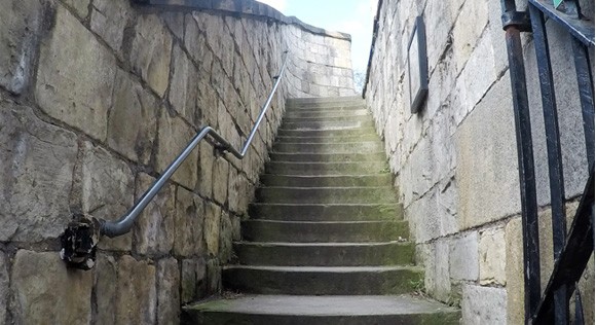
1. How long is the worn stair tread seen at column 324, row 304 in actual size?
about 4.8 feet
2. So how long's the metal bracket on wall seen at column 80, row 242?
about 0.6 feet
3. Which object lies further away from the lens, the metal bracket on wall seen at column 80, row 242 or the stone step seen at column 323, row 280?
the stone step
4. The stone step seen at column 323, row 280: how long?
about 3.9 feet
5. Could you tell me the width of the metal bracket on wall seen at column 80, row 242?
about 0.4 feet
6. Is the stone block seen at column 487, row 160 nearer the camera than the worn stair tread seen at column 324, row 304, or is it the reverse?
the stone block
